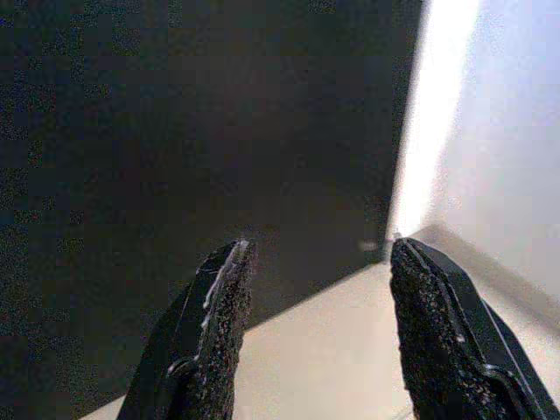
Give me the depth of the point at (437, 20). Use mm.
Answer:
about 809 millimetres
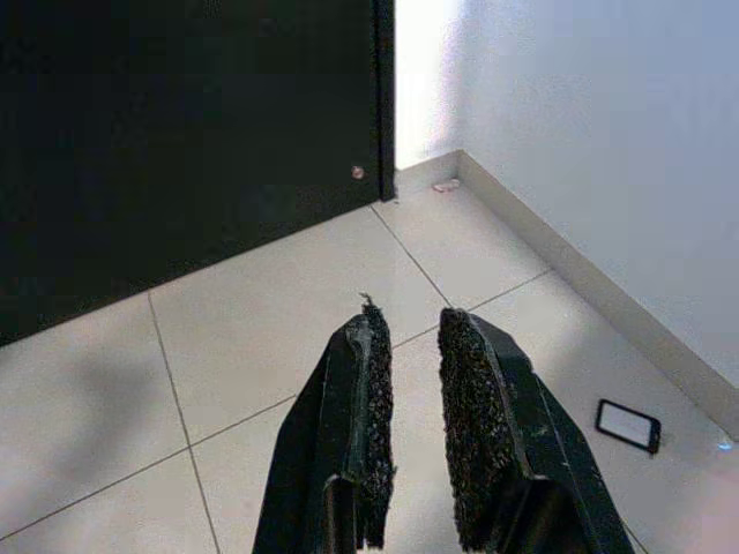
Give me the depth of the point at (719, 394). Use mm.
Answer:
about 837 millimetres
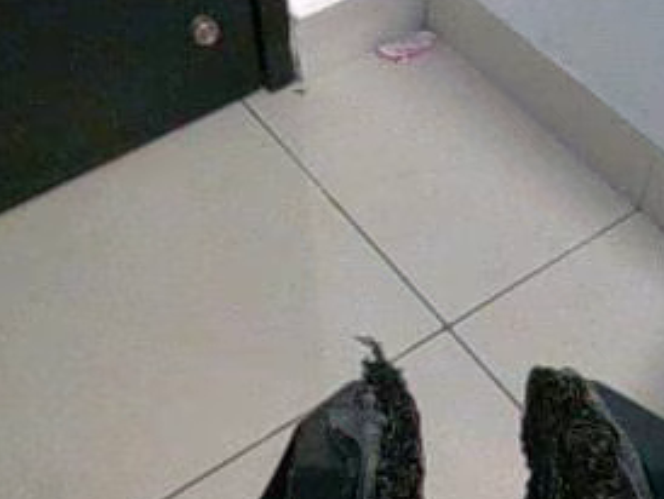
Give me the depth of the point at (299, 124). Use mm.
Answer:
about 1194 millimetres
